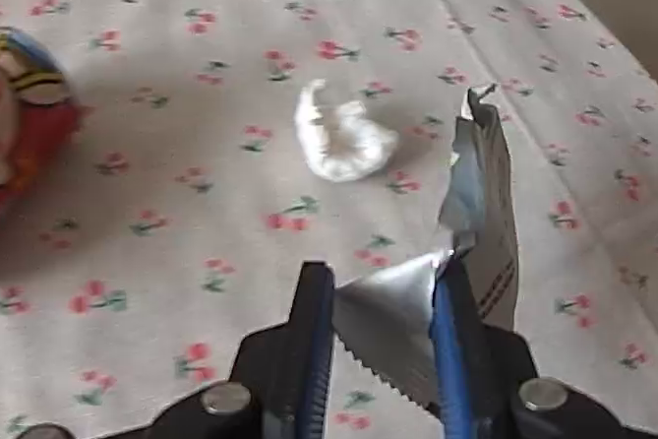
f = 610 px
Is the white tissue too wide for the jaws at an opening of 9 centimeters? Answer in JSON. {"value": false}
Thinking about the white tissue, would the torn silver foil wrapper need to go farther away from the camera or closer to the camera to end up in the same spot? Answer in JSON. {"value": "farther"}
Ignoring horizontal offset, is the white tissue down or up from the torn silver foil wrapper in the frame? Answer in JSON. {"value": "up"}
